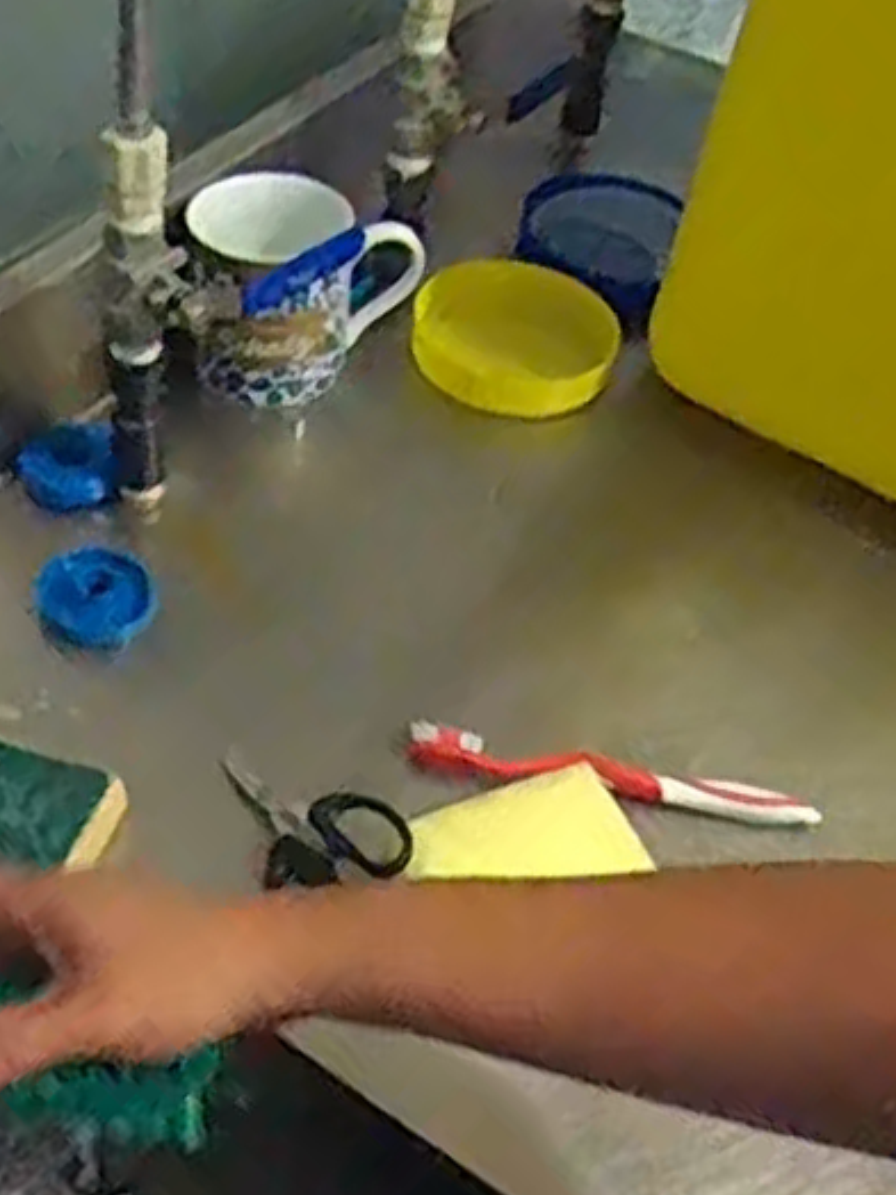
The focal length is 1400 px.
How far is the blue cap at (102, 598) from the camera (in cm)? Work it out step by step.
Opposite edges: (31, 598), (157, 598)
Actual size across the line of sight ≈ 6.1 cm
Apparent size = 157 − 31 = 126 px
Depth = focal length × actual size / apparent size = 1400 × 6.1 / 126 = 67.8 cm
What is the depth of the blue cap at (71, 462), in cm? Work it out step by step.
Opposite edges: (12, 468), (117, 468)
Actual size across the line of sight ≈ 5.5 cm
Apparent size = 117 − 12 = 105 px
Depth = focal length × actual size / apparent size = 1400 × 5.5 / 105 = 73.3 cm
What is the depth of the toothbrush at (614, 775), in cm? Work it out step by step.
Opposite edges: (406, 743), (822, 822)
Actual size across the line of sight ≈ 19.2 cm
Apparent size = √((822 − 406)² + (822 − 743)²) = 423 px
Depth = focal length × actual size / apparent size = 1400 × 19.2 / 423 = 63.5 cm
